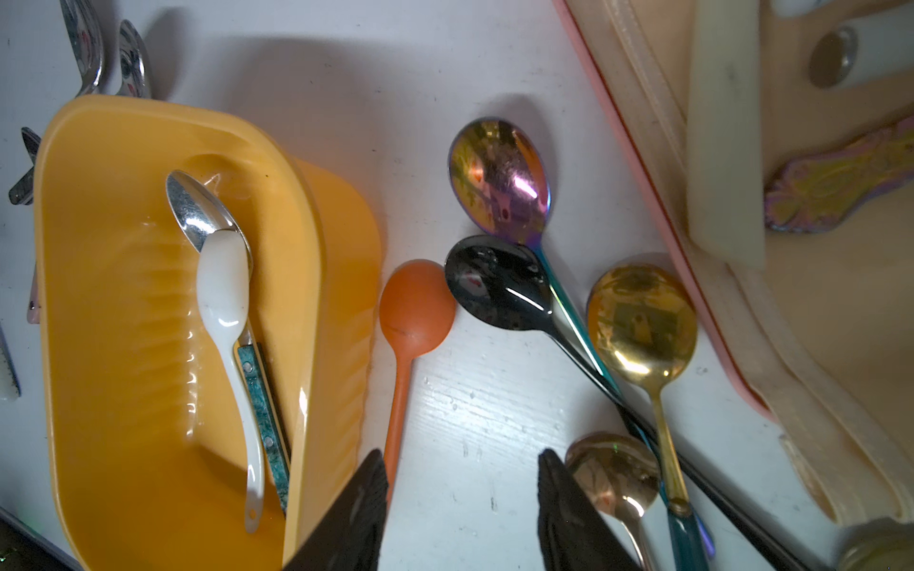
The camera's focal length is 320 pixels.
If this photo were mirrored left-to-right, would the white spoon at (221,286) then appear to the left of the orange spoon at (417,309)?

no

Starting from the middle of the photo, should the arm slide right or left to touch the white spoon at (221,286)?

left

